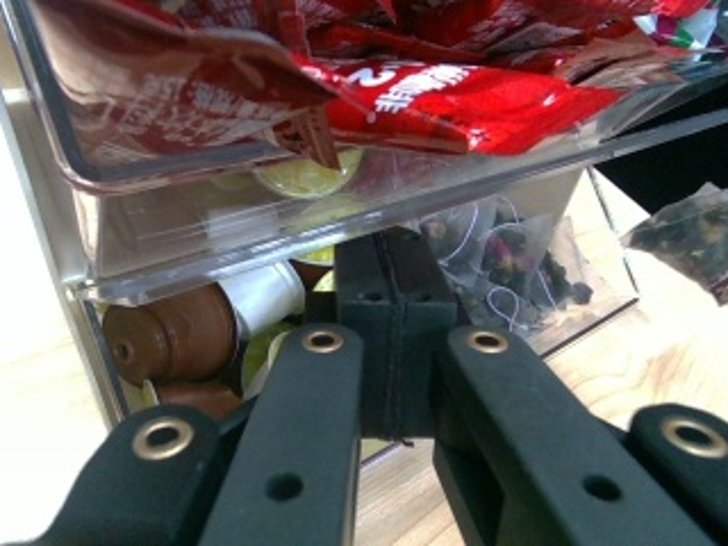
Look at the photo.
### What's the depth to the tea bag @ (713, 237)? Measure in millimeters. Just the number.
189

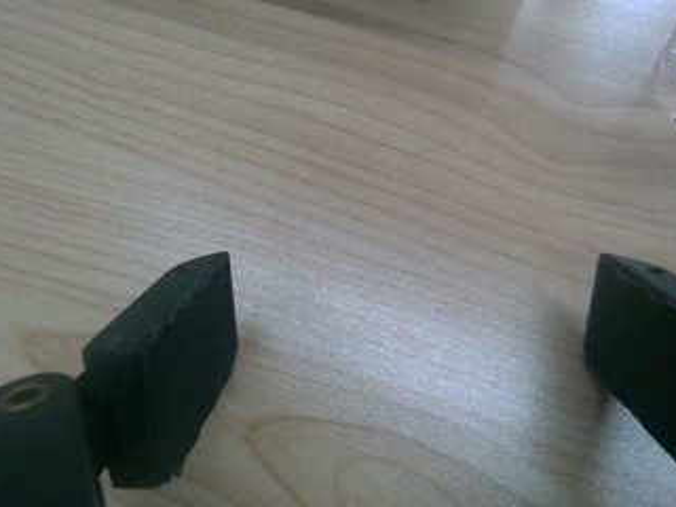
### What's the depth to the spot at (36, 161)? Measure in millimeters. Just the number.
136

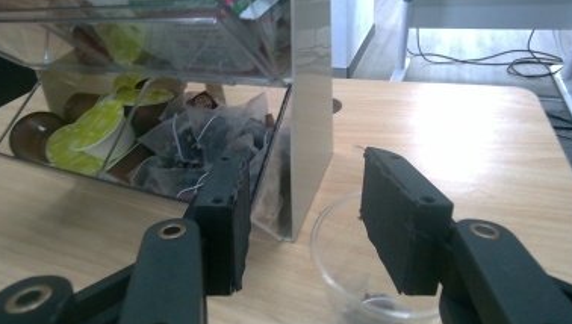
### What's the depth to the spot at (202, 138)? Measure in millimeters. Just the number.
274

